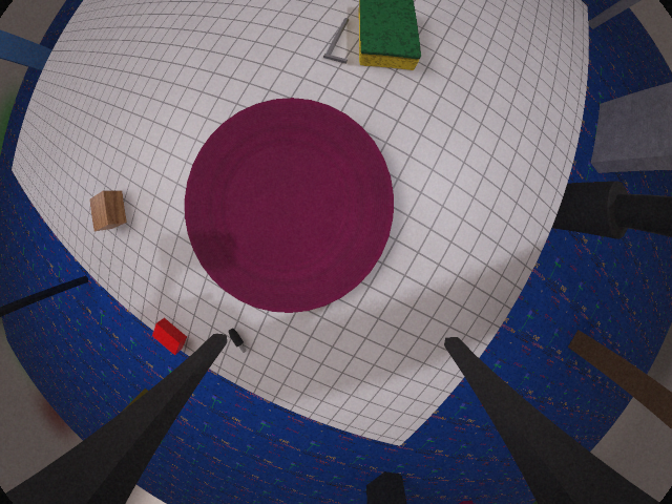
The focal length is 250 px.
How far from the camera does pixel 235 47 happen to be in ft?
0.709

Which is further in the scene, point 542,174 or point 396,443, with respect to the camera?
point 396,443

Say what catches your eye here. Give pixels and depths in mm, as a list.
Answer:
- plate [289,205]: 243 mm
- hex key [334,43]: 210 mm
- block [169,336]: 259 mm
- plug [236,339]: 264 mm
- sponge [389,34]: 184 mm

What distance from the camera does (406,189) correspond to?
241mm

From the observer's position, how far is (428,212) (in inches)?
9.59

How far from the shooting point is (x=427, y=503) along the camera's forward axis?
4.587 feet

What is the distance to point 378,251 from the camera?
234 mm

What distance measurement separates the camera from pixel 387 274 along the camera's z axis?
0.839 feet

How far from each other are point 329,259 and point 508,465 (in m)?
2.652

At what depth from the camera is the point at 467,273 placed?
9.95 inches

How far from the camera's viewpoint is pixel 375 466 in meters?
1.272

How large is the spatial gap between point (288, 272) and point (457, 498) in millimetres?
2829

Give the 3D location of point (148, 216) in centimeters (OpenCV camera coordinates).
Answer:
(-23.1, -4.3, 25.4)

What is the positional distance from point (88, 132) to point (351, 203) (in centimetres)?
43.0

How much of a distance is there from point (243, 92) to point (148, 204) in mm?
174

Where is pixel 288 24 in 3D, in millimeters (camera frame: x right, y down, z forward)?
(-56, -265, 210)

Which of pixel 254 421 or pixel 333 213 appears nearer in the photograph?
pixel 333 213

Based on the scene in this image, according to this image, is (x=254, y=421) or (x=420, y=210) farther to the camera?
(x=254, y=421)
